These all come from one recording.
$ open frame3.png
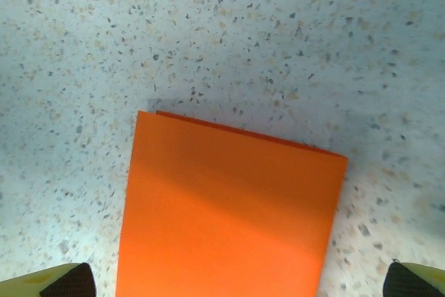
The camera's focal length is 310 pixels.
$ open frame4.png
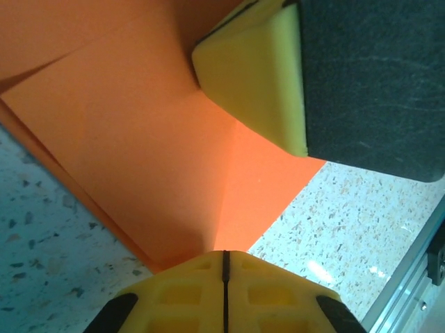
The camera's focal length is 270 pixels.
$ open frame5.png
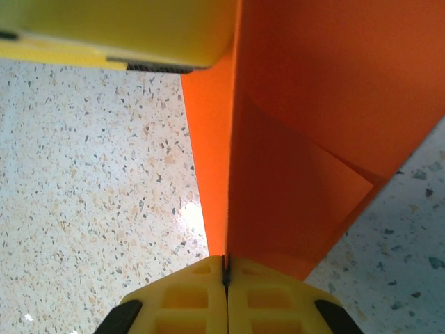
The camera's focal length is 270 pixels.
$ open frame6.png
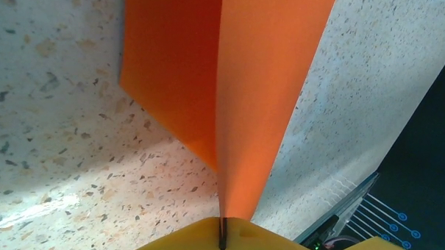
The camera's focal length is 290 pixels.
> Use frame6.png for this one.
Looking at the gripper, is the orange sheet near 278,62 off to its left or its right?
Right
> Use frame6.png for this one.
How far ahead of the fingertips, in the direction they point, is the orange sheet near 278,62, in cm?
5.3 centimetres
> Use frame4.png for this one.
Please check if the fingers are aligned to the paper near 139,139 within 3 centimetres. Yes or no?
No
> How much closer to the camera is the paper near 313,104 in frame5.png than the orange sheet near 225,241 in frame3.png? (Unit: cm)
3.7 centimetres
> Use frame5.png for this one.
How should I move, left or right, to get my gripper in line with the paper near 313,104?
Right
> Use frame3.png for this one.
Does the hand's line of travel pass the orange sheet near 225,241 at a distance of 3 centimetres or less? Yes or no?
Yes
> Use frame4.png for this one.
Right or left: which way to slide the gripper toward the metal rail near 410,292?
Right
